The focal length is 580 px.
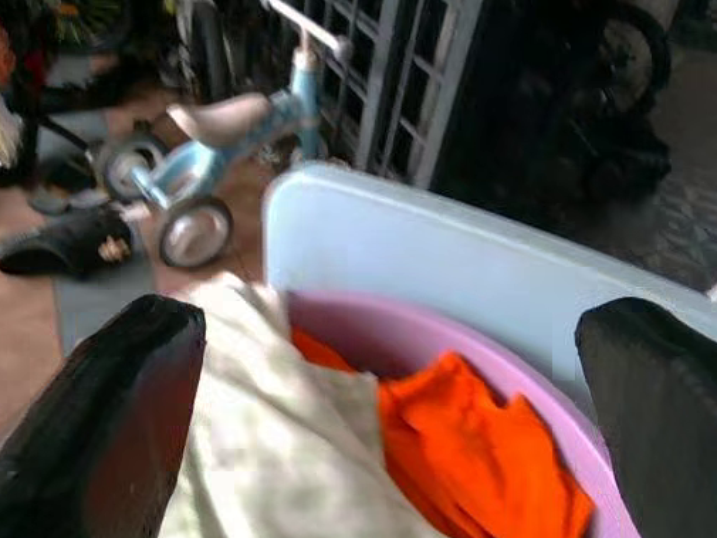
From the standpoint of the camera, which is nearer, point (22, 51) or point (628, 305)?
point (628, 305)

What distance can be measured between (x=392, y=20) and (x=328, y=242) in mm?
875

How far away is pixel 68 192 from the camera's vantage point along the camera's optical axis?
1.306 metres

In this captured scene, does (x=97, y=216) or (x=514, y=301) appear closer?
(x=514, y=301)

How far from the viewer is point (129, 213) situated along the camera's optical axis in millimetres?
1316

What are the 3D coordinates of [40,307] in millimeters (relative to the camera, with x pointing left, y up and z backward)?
(609, -73, -1087)

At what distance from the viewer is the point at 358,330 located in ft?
1.264

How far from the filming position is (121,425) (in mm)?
66

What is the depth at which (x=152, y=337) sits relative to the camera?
0.262 ft

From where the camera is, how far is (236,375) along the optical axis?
0.307 m

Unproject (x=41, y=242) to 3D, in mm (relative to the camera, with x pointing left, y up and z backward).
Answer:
(606, 52, -1090)

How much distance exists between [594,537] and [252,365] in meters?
0.209

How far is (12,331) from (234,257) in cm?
44.8

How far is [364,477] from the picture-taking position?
289 millimetres

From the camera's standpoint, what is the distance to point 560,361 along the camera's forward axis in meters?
0.383

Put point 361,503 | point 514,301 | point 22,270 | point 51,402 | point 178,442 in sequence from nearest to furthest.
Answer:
point 51,402
point 178,442
point 361,503
point 514,301
point 22,270

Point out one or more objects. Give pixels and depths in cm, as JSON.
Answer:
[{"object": "orange garment", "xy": [476, 446], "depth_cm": 33.1}, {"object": "pale cloth", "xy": [278, 518], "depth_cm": 26.4}]

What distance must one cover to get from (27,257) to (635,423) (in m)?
1.232
